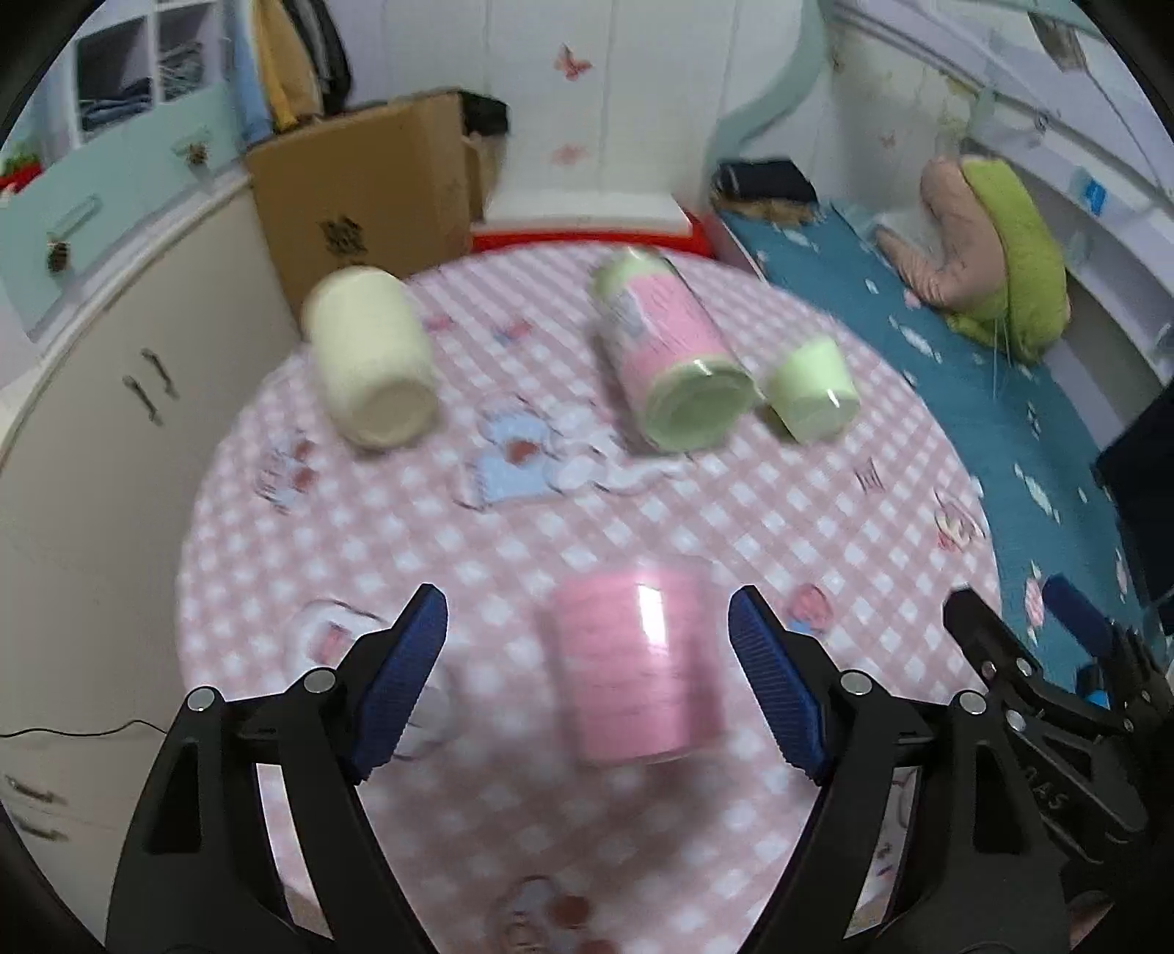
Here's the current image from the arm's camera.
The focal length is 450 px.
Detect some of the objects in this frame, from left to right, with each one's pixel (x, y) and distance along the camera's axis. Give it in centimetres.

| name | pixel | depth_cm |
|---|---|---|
| pale yellow cylinder | [371, 352] | 21.4 |
| brown cardboard box | [386, 187] | 73.4 |
| brown cardboard box | [483, 155] | 107.0 |
| pink cylinder | [639, 645] | 14.3 |
| pink and green can | [684, 389] | 22.0 |
| black folded cloth | [780, 179] | 113.9 |
| small light green cup | [814, 392] | 23.8 |

